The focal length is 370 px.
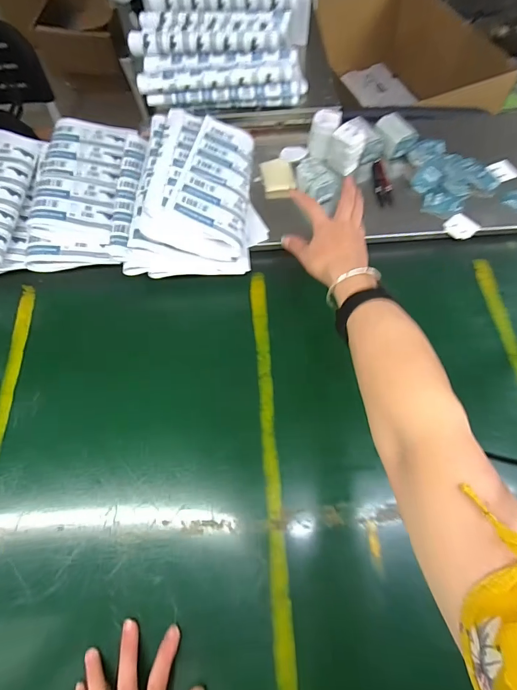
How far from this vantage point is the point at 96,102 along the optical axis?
2.00 m

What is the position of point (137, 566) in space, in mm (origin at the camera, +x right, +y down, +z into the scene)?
(-138, 252, 418)

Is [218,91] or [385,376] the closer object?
[385,376]

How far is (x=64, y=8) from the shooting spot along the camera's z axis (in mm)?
1764

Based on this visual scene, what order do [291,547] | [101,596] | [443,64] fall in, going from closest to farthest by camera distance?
[101,596]
[291,547]
[443,64]

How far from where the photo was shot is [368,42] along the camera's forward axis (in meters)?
1.47

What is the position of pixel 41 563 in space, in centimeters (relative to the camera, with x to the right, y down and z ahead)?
(-24.6, 24.8, 41.5)

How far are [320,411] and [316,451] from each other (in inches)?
2.59

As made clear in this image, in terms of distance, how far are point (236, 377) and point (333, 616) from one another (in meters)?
0.36

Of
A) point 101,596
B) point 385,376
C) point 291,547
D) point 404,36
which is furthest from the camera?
point 404,36

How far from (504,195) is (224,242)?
0.48 metres

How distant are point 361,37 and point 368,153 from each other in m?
1.26

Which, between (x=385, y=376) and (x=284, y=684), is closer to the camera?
(x=385, y=376)

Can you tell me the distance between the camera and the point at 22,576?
1.350 feet

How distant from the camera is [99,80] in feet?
6.44

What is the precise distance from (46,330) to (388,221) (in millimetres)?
547

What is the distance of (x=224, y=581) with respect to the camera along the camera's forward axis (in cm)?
41.3

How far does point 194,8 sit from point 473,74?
93.5 cm

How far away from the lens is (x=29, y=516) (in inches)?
17.23

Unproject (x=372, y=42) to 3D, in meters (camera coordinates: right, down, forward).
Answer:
(0.459, -1.217, 1.476)

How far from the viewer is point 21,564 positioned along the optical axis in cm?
41.6

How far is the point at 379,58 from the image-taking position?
1.52m
